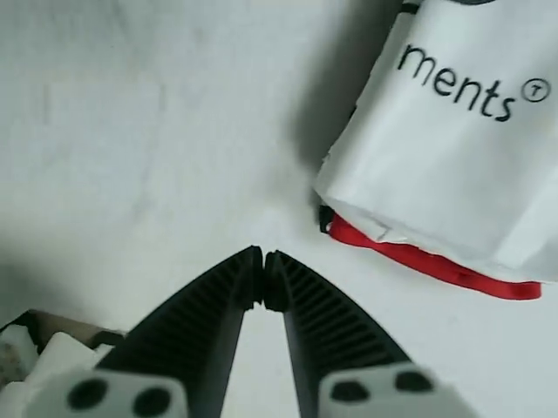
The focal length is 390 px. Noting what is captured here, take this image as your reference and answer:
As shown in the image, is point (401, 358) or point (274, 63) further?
point (274, 63)

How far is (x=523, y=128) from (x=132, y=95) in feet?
0.67

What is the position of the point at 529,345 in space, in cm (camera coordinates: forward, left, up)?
(31.1, -19.1, -10.7)

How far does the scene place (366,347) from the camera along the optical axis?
0.09 metres

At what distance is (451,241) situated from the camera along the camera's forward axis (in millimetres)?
212

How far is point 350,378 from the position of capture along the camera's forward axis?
3.08 inches

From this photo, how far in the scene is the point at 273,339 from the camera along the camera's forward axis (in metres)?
0.27

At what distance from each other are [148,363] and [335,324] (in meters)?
0.04

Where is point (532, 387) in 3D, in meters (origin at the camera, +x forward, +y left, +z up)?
(0.323, -0.202, -0.147)

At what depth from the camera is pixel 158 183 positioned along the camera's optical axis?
23.4 cm

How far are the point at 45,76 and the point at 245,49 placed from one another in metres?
0.11

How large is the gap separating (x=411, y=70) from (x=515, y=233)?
10.3 cm

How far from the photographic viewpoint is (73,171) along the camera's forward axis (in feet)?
0.74

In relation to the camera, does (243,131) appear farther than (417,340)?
No

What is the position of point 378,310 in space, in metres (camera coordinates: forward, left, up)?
(0.282, -0.066, -0.072)

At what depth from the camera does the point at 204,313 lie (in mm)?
103

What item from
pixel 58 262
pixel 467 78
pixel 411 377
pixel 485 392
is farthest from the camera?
pixel 485 392

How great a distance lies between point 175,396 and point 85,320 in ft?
0.70

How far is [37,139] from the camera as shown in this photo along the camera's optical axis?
218 mm

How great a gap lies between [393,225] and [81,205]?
0.588 feet

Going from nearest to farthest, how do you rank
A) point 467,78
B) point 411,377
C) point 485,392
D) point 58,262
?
point 411,377, point 467,78, point 58,262, point 485,392

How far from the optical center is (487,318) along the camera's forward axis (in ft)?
0.97

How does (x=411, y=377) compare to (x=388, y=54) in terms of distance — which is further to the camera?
(x=388, y=54)
